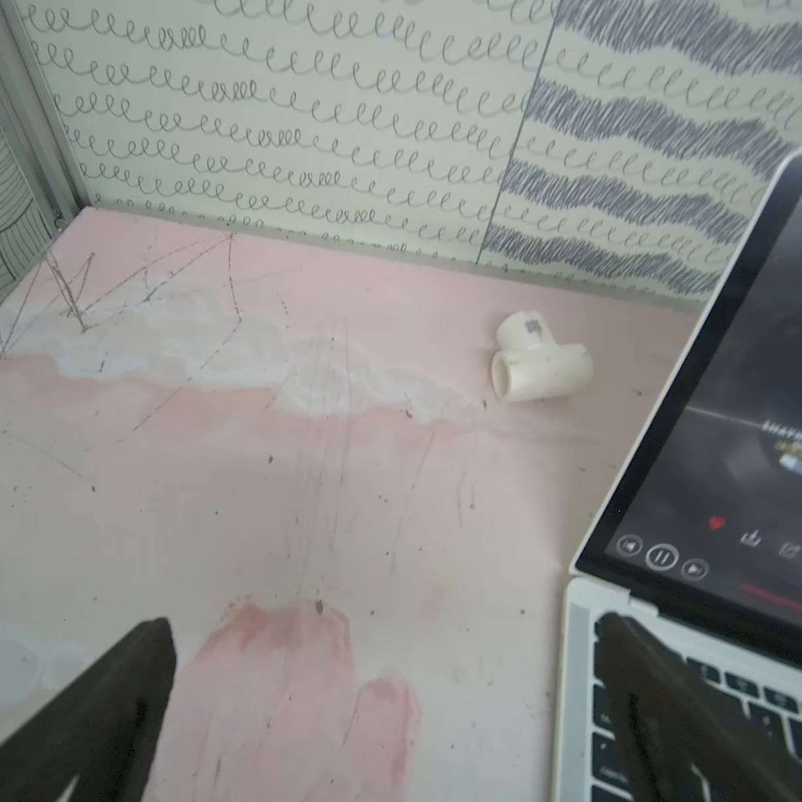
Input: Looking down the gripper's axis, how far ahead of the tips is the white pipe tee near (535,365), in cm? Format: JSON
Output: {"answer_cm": 21.6}
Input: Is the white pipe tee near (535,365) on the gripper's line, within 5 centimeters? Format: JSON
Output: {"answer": false}
